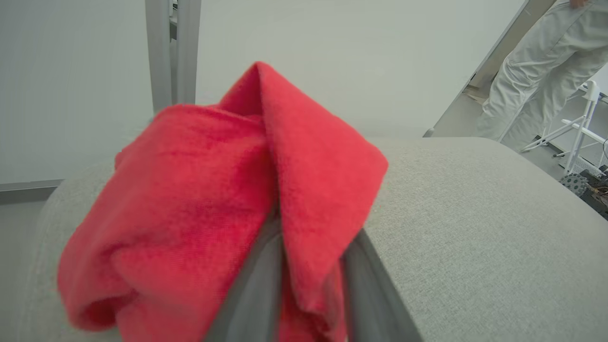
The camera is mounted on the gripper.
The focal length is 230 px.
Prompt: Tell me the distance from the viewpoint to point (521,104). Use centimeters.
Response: 108.5 cm

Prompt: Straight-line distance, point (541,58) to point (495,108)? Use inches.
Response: 11.0 in

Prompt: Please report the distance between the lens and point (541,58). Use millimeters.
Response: 1019 mm

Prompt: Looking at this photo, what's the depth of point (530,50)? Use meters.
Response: 1.032 m

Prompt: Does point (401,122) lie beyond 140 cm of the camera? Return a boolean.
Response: false

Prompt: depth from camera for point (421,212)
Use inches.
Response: 11.5 in

